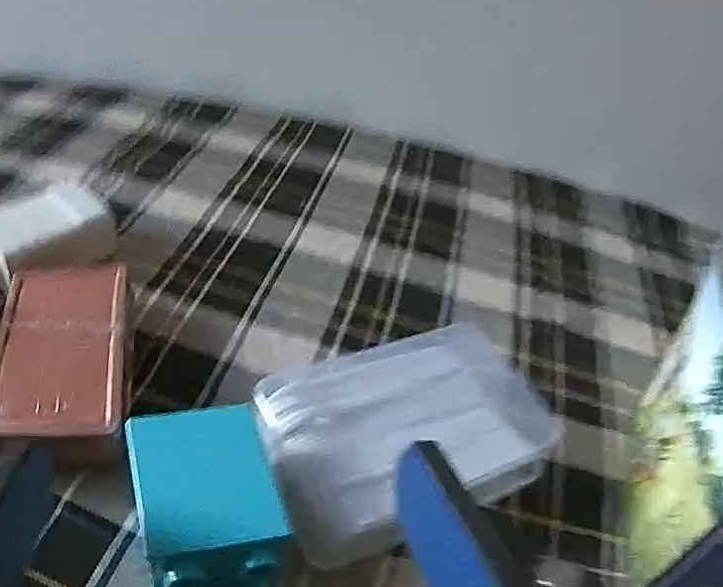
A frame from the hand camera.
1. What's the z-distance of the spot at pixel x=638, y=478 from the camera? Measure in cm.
It's about 17.8 centimeters away.
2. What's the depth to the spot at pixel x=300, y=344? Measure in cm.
Around 21.1 centimeters.
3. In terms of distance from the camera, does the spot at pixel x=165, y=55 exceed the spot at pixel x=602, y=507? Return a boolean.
true
